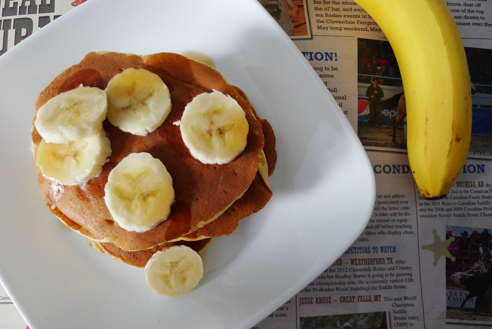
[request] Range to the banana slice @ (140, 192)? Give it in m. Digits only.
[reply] 0.167
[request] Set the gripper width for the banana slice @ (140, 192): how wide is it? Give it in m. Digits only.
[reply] 0.033
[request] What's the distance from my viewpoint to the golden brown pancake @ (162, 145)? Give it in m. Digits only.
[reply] 0.178
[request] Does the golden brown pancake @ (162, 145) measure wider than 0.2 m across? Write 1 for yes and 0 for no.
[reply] 0
